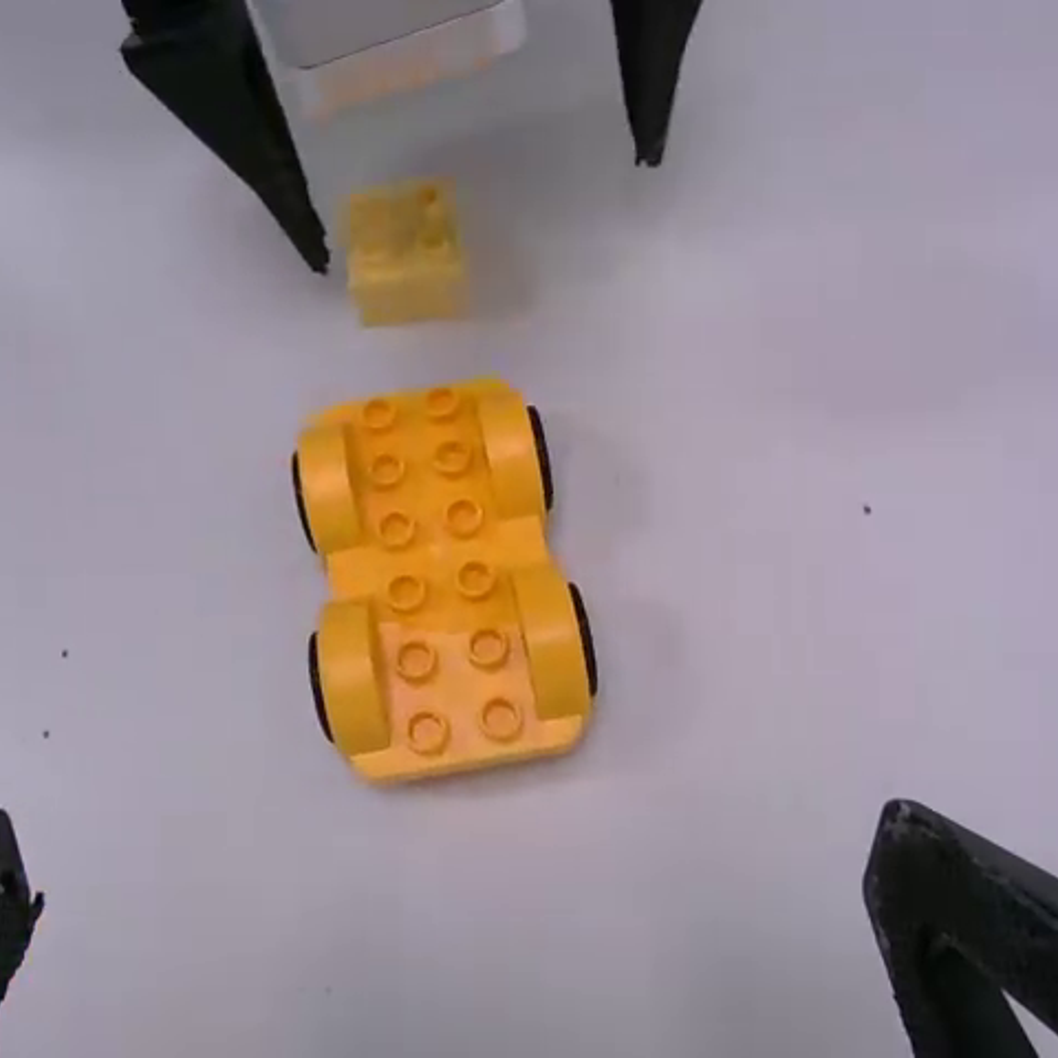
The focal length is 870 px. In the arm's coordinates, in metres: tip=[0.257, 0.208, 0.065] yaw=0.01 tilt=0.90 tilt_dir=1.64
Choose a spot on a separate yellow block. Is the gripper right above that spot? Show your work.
Separate yellow block: at (406, 265)
Going straight down, the gripper lands at: (489, 904)
Gap right in the picture ≈ -0.016 m
Gap up in the picture ≈ 0.160 m
Picture right, in the arm's axes = (cos(yaw), sin(yaw)) = (cos(0.01), sin(0.01)) = (1.000, 0.010)
Picture up, in the arm's axes = (-sin(yaw), cos(yaw)) = (-0.010, 1.000)
Move = gap right × picture right + gap up × picture up = -0.016 × (1.000, 0.010) + 0.160 × (-0.010, 1.000) = (-0.018, 0.160) m
Target = tip + move = (0.257, 0.208) + (-0.018, 0.160) = (0.239, 0.368) m
Distance to move = √((-0.018)² + 0.160²) = 0.161 m
Lined up (within 0.02 m)? 0.161 ≥ 0.02, so no
